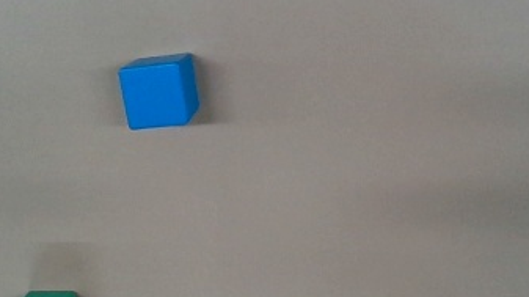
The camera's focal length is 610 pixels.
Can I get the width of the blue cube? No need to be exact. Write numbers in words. sixty-two millimetres
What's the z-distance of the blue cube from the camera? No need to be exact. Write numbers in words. four hundred sixty-seven millimetres
